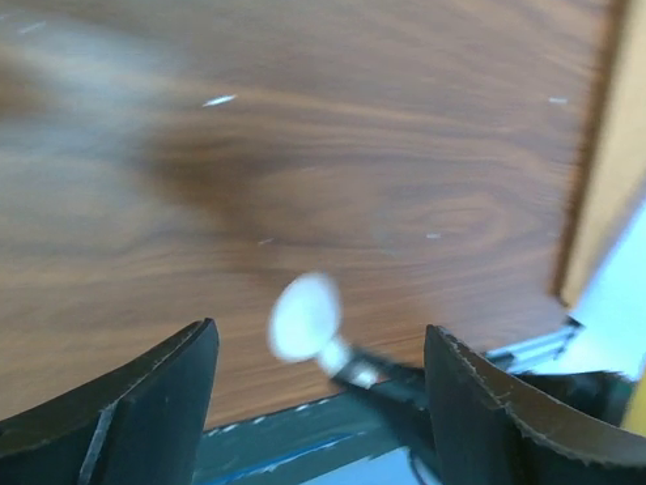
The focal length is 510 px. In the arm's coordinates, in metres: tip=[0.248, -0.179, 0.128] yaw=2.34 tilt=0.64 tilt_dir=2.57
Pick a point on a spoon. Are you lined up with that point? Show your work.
Spoon: pixel (306, 318)
Where the gripper would land, going straight down: (167, 159)
Offset right in the picture: about 0.014 m
Offset up in the picture: about -0.032 m
Picture right, in the arm's axes = (cos(yaw), sin(yaw)) = (cos(2.34), sin(2.34)) = (-0.696, 0.718)
Picture up, in the arm's axes = (-sin(yaw), cos(yaw)) = (-0.718, -0.696)
Move = offset right * picture right + offset up * picture up = 0.014 * (-0.696, 0.718) + (-0.032) * (-0.718, -0.696) = (0.013, 0.032) m
Goal = tip + move = (0.248, -0.179) + (0.013, 0.032) = (0.261, -0.147) m
Length of the move = sqrt(0.013^2 + 0.032^2) = 0.035 m
Lined up (within 0.02 m)? 0.035 >= 0.02, so no
